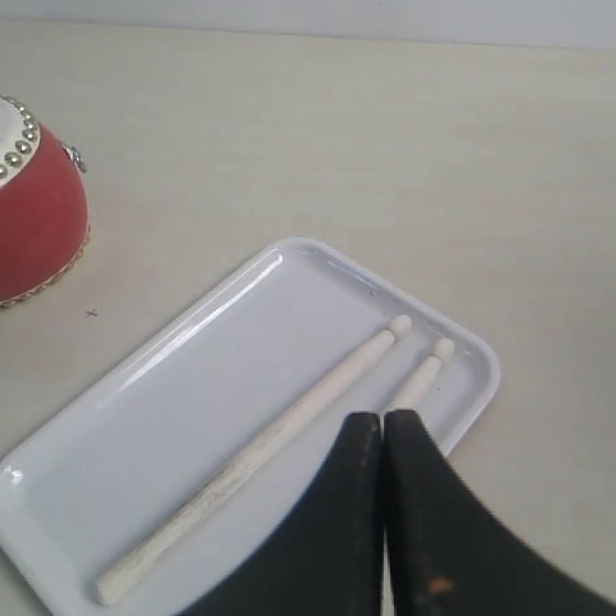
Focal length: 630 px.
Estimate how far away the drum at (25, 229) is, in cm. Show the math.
Physical size ≈ 12.9 cm
Opposite edges: (25, 107), (25, 298)
Size in pixels = 298 - 107 = 191 px
Depth = focal length × physical size / size in pixels = 630 × 12.9 / 191 = 42.5 cm
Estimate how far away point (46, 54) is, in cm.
66.5
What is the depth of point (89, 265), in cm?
46.8
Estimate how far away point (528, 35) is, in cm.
60.9
